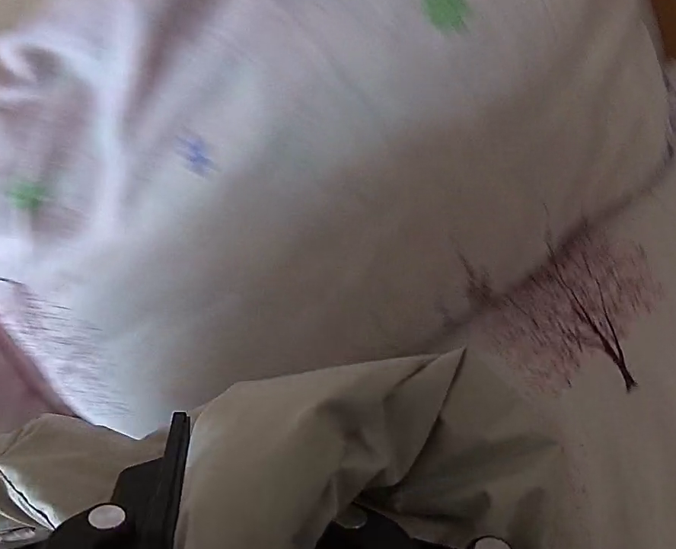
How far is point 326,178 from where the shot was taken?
0.202 metres

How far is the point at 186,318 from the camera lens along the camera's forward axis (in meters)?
0.248

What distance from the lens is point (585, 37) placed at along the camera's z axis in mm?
183

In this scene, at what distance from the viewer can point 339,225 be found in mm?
215

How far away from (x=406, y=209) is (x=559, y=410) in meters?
0.139

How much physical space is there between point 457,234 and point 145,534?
192 millimetres

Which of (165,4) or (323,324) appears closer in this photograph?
(165,4)

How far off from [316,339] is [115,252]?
12.0 centimetres

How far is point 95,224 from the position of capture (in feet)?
0.750

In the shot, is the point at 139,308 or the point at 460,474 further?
the point at 139,308

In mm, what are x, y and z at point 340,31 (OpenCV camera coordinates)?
(6, -97, 171)

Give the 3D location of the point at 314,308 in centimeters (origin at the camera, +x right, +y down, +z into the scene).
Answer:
(-1.2, 1.8, 24.1)

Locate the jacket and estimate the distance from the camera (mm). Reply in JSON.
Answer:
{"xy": [307, 445], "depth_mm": 80}

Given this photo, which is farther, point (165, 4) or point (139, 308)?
point (139, 308)

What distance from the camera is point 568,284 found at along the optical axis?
275mm

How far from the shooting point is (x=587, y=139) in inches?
8.35

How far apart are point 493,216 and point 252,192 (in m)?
0.117

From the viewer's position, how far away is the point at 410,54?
6.88 inches
